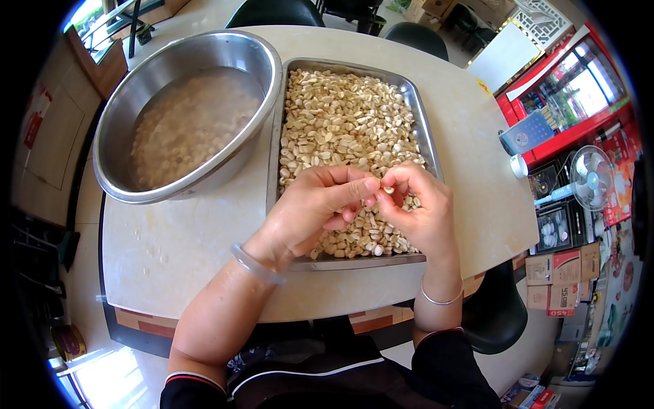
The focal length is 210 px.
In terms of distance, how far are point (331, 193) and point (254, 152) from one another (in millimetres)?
163

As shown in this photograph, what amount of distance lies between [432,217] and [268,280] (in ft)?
0.582

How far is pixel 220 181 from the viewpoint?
0.275m

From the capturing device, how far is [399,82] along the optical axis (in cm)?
38.9

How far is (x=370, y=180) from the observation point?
20.4 cm

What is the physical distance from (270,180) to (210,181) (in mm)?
96

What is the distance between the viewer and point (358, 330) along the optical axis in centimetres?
95.3

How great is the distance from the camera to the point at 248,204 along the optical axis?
29.0 cm

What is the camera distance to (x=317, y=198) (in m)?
0.190

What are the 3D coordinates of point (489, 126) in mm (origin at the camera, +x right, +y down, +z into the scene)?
(518, -257, 490)

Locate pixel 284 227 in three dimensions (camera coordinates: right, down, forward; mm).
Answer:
(-40, 18, 187)

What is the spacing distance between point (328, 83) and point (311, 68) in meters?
0.087

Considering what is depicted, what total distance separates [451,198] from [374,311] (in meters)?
0.963

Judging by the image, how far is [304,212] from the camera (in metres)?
0.186

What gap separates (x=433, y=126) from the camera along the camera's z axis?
41.6cm

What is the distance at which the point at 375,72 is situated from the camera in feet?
1.274

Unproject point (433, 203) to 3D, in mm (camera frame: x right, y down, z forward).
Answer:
(100, -3, 183)

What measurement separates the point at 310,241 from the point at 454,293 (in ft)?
0.733
